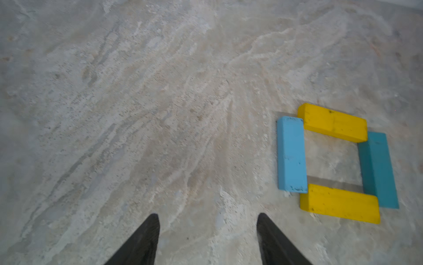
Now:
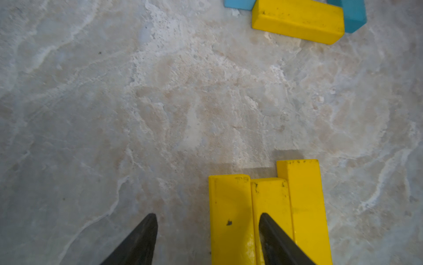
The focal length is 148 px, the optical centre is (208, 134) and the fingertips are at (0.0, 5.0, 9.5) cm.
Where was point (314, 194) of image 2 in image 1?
out of view
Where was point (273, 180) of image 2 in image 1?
out of view
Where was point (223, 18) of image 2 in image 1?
[277, 200]
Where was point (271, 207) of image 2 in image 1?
out of view
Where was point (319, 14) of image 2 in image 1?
[357, 205]
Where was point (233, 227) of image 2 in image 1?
out of view
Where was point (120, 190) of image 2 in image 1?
out of view
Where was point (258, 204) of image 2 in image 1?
out of view
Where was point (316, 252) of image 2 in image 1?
out of view
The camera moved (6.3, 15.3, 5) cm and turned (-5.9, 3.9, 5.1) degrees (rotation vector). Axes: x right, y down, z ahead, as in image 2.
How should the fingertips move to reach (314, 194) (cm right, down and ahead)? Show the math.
Same point in image 1: out of view, so can't triangulate
Depth ≈ 11.7 cm
Right of the camera ≈ 8.3 cm
Down from the camera ≈ 4.4 cm
Offset = (right, down, depth) − fingertips = (8.3, 4.4, 11.7) − (0.0, 5.0, 9.5) = (8.3, -0.6, 2.2) cm
Between the fingers? no
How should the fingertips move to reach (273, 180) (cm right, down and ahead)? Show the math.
Same point in image 1: out of view, so can't triangulate
Depth ≈ 11.3 cm
Right of the camera ≈ 5.0 cm
Down from the camera ≈ 3.2 cm
Offset = (right, down, depth) − fingertips = (5.0, 3.2, 11.3) − (0.0, 5.0, 9.5) = (5.0, -1.8, 1.8) cm
Between the fingers? no
